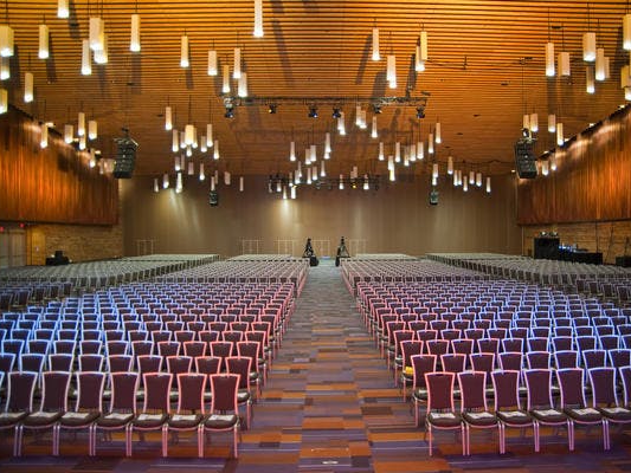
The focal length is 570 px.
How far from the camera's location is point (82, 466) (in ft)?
17.6

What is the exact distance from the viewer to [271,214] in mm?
43065

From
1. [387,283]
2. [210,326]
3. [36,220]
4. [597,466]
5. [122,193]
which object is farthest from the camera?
[122,193]

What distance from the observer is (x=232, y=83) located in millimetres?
18503

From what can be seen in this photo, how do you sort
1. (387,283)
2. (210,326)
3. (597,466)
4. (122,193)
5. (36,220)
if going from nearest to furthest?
(597,466) < (210,326) < (387,283) < (36,220) < (122,193)

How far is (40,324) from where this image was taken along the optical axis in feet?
31.3

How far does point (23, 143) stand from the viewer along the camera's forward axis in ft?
83.1

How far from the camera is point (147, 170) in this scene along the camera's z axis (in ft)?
130

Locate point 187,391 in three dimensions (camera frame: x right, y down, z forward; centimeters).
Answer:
(-135, 164, 605)

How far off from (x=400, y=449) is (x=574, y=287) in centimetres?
1344

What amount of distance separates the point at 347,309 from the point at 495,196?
29246mm

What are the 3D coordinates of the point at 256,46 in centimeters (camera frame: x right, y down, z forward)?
(-155, -500, 1508)

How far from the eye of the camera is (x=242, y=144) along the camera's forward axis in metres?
30.2

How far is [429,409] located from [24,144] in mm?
24687

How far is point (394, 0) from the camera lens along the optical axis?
489 inches

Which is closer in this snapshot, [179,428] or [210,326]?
[179,428]

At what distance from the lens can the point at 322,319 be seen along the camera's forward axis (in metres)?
14.3

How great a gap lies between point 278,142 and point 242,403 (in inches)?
949

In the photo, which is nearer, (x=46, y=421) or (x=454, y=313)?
(x=46, y=421)

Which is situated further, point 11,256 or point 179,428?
point 11,256

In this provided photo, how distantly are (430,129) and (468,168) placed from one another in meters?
14.5

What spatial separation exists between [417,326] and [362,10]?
753 cm

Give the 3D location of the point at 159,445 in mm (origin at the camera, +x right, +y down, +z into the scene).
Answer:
(-1616, 2161, 5952)
